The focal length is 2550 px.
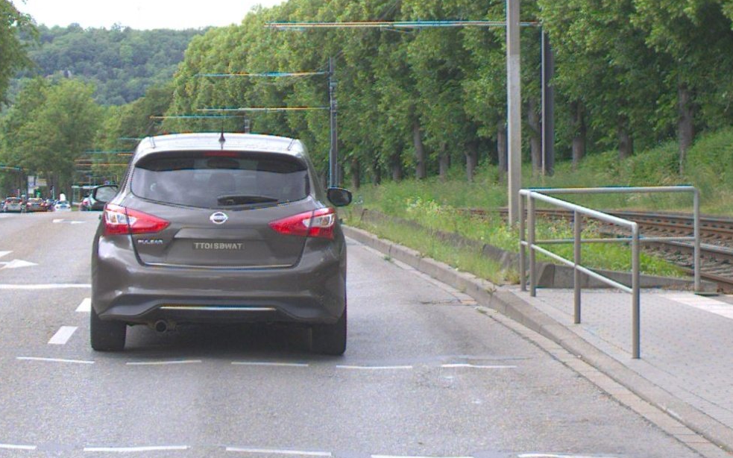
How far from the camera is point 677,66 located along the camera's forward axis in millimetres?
71580

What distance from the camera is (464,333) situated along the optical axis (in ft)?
63.9

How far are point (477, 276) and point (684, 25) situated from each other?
136ft

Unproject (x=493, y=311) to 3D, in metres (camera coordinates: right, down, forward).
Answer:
(1.10, 0.71, 22.13)

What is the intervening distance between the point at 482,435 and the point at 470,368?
3.37 m

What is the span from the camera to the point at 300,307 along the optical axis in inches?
653

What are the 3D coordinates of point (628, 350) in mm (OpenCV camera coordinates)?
(1831, 847, 17925)

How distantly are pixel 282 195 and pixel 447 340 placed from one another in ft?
9.06

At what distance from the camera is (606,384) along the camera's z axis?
16.3m

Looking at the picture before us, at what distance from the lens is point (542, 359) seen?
58.4 feet

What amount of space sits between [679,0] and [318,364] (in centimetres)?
4609

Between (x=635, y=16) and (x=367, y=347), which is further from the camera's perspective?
(x=635, y=16)

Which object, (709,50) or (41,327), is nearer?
(41,327)

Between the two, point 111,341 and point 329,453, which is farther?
point 111,341

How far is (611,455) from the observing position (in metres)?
12.9

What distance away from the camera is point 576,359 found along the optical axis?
17.8m

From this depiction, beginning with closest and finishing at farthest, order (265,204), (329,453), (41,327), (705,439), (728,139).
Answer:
(329,453) → (705,439) → (265,204) → (41,327) → (728,139)

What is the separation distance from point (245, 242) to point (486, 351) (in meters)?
2.37

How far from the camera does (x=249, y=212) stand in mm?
16702

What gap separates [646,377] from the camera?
1637cm

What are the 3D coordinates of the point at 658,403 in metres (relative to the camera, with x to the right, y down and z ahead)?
(1.74, 1.03, 15.29)

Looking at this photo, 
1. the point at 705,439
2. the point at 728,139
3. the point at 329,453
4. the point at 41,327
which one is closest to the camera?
the point at 329,453

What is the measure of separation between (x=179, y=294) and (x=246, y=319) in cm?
47
